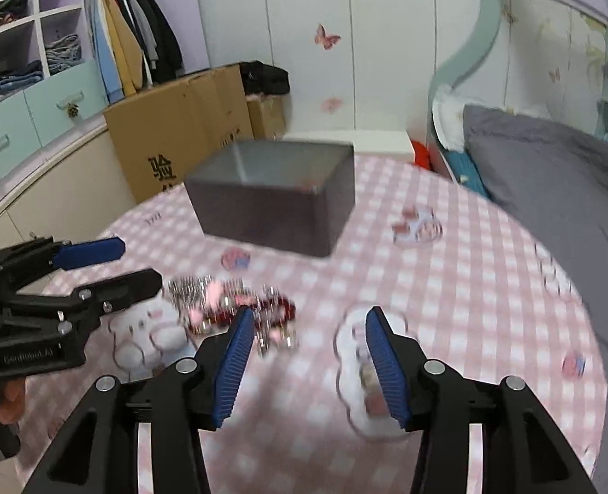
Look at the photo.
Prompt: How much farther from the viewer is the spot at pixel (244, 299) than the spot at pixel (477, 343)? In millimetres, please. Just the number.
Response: 50

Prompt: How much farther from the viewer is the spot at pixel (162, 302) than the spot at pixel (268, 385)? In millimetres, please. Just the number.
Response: 59

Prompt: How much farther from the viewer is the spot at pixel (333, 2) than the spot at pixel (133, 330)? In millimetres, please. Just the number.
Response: 719

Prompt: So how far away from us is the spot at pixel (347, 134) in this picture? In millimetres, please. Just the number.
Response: 1283

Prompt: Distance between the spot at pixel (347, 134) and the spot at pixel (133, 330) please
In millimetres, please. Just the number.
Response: 1289

